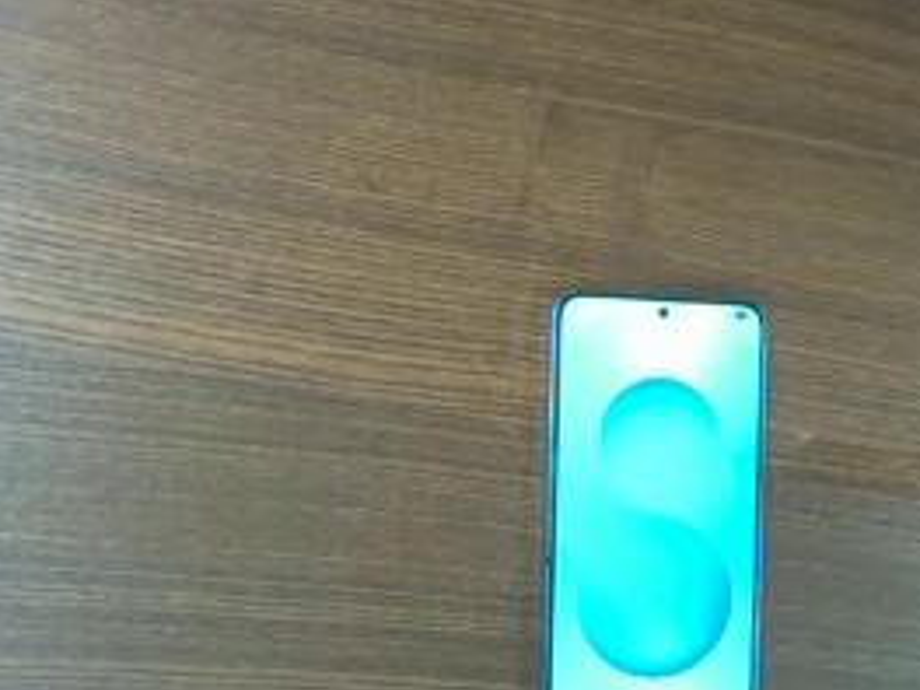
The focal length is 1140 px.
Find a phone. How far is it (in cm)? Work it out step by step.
Position in the image: (659, 359)
Endpoints: (545, 524), (759, 528)
Size in the image = sqrt((759 - 545)^2 + (528 - 524)^2) = 214 px
Real size: about 7.0 cm
Distance = focal length * real size / size in the image = 1140 * 7.0 / 214 = 37.3 cm
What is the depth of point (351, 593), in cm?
34.4
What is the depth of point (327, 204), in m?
0.339
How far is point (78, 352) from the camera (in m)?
0.324
